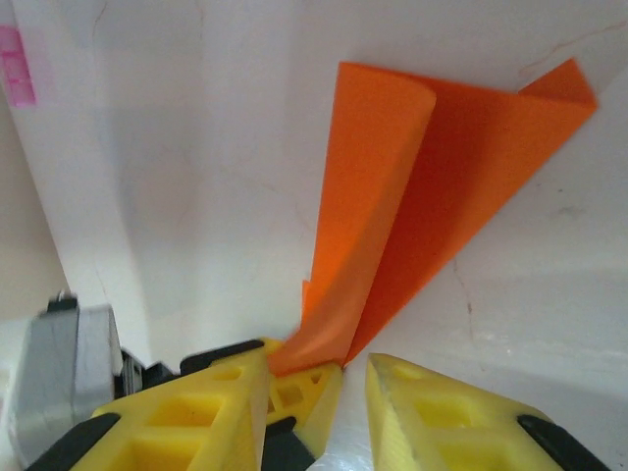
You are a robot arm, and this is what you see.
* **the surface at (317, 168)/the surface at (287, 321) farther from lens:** surface at (287, 321)
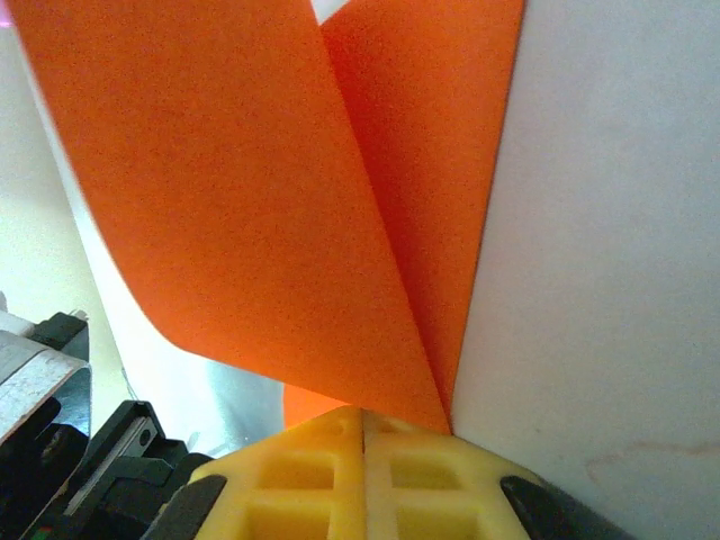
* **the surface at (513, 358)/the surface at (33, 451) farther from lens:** surface at (33, 451)
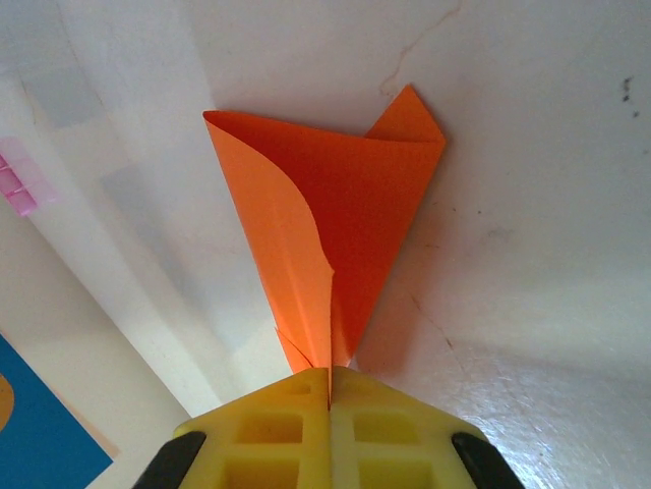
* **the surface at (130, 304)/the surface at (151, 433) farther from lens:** surface at (151, 433)
